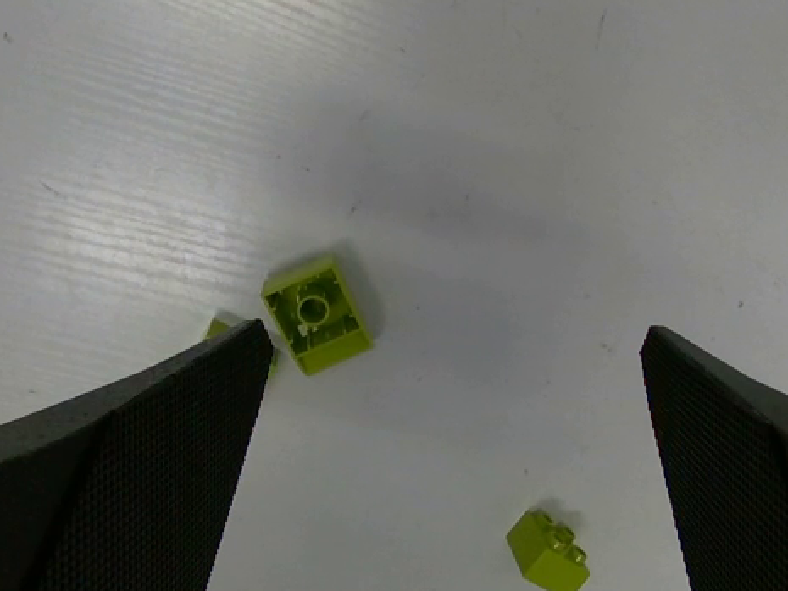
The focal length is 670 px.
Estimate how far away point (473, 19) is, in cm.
27.7
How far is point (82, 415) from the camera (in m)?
0.091
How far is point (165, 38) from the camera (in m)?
0.252
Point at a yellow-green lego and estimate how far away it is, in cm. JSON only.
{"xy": [551, 563], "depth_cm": 32.3}
